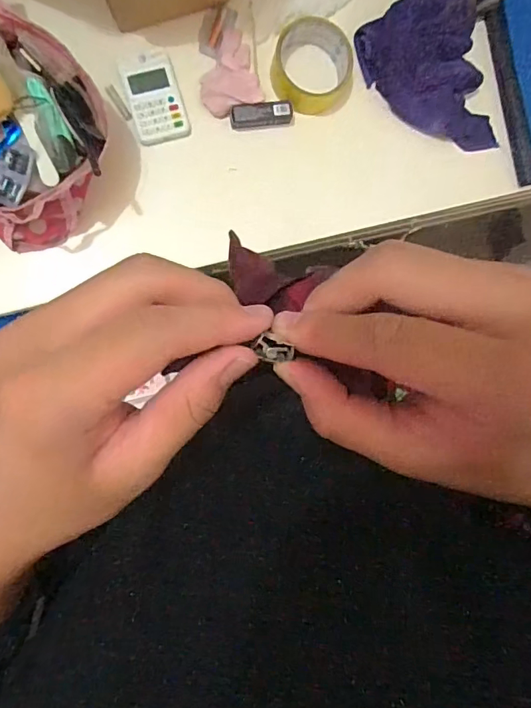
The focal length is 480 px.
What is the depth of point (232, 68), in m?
0.51
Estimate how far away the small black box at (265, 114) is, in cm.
52.8
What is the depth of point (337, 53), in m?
0.51
